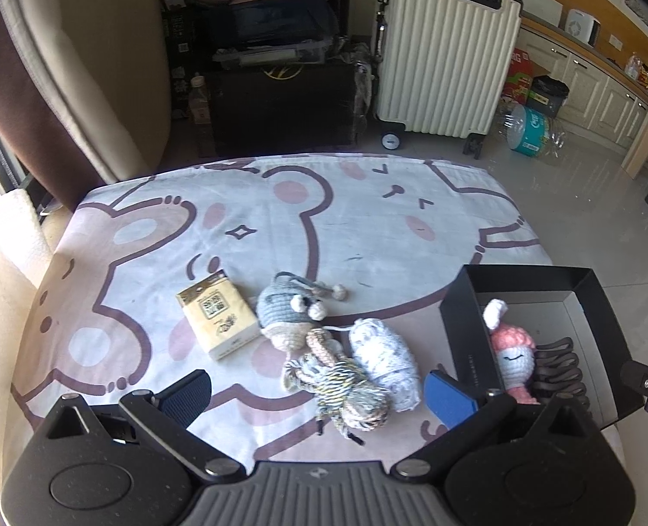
<question>What is the depth value of the surface at 47,220? Answer in a sentence.</question>
<answer>I'd say 48.7 cm.</answer>
<question>What is the depth value of the surface at 447,103? Answer in a sentence.</question>
<answer>I'd say 76.0 cm.</answer>
<question>What is the depth value of the surface at 64,162? Answer in a sentence.</question>
<answer>I'd say 35.9 cm.</answer>
